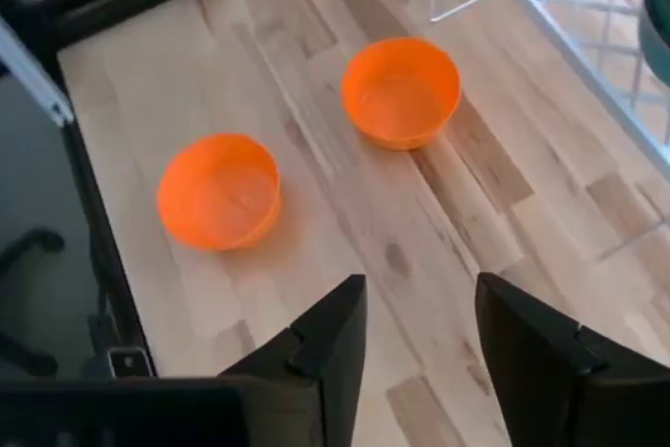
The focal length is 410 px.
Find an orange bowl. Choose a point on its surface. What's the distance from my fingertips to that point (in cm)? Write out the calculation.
Where the fingertips would meet: pixel (425, 290), depth: about 10.9 cm
Orange bowl: pixel (220, 185), depth: about 44.0 cm
Ahead = object depth - fingertip depth = 44.0 - 10.9 = 33.1 cm
Right of the fingertips: about -18.9 cm
Down from the fingertips: about -5.6 cm
Total distance = sqrt(ahead^2 + right^2 + down^2) = sqrt(33.1^2 + (-18.9)^2 + (-5.6)^2) = 38.5 cm
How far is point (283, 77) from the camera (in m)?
0.481
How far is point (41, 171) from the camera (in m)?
0.469
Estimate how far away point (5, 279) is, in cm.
128.1
